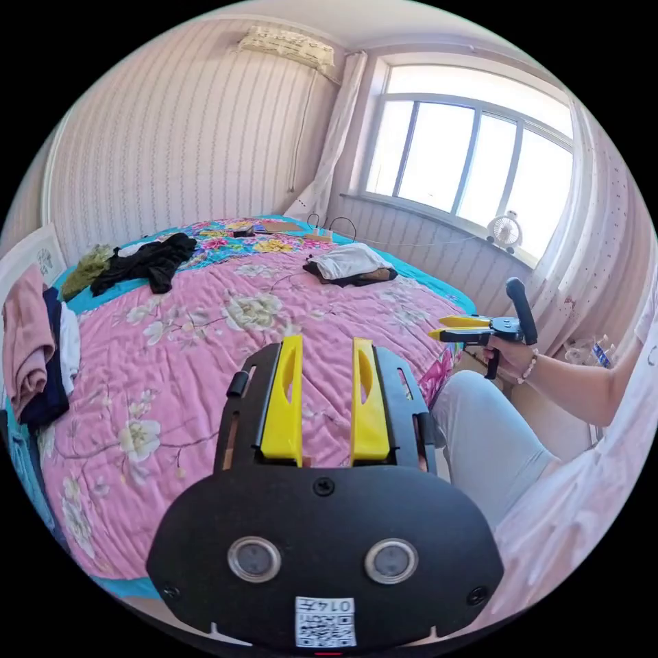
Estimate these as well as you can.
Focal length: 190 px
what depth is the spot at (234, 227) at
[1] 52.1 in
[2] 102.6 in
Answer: 1
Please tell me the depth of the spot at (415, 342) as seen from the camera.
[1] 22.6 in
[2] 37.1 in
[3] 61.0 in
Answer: 1
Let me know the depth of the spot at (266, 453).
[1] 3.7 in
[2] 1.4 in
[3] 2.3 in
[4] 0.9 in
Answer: 3
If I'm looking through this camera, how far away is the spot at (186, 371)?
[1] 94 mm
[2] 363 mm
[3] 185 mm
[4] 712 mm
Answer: 2
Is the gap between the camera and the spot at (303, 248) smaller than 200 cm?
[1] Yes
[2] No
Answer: 1
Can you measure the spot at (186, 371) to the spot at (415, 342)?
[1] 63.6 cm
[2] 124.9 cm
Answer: 1
